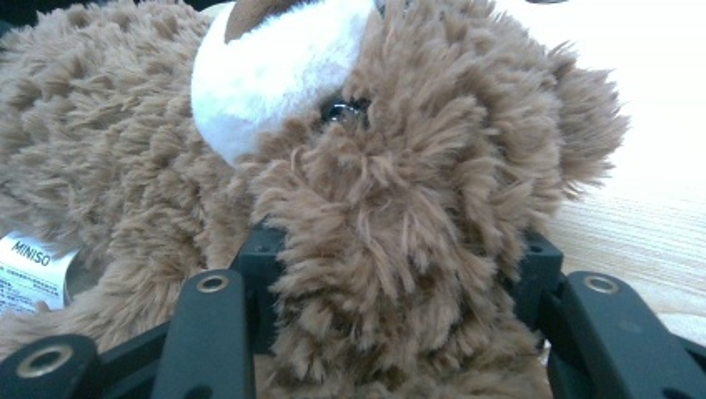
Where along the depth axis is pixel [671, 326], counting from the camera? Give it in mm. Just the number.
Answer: 116
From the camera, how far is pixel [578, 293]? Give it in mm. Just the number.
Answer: 67
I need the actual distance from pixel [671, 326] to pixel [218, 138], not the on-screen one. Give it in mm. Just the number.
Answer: 150
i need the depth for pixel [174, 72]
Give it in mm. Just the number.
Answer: 132
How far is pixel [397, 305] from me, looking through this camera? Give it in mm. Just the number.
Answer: 76
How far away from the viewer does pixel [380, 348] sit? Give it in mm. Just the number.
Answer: 76
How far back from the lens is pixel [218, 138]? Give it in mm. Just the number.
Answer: 92
